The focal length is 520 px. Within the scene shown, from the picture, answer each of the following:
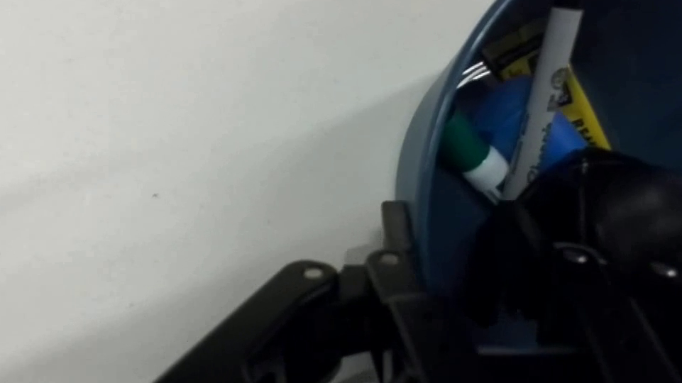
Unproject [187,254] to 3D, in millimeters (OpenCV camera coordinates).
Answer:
(-51, 21, 177)

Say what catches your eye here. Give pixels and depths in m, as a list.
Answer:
- bowl (678, 32): 0.190 m

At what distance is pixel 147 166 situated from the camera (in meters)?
0.17

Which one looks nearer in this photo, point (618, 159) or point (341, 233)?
point (618, 159)

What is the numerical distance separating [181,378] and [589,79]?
0.20 metres

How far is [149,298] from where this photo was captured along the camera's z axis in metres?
0.17

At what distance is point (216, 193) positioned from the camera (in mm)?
178

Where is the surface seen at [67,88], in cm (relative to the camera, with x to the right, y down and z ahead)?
(-8.1, -3.1, 15.7)

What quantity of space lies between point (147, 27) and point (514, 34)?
0.433 ft

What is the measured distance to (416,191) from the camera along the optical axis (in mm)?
139

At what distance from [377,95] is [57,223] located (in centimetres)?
11.5

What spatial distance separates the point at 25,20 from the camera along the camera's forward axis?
15.1cm

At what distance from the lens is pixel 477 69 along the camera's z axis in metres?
0.21

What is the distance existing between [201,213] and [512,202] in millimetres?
101

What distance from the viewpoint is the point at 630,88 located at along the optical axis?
8.63 inches

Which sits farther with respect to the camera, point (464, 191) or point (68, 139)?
point (464, 191)

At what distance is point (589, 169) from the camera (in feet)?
0.51

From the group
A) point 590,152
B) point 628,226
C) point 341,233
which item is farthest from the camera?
point 341,233
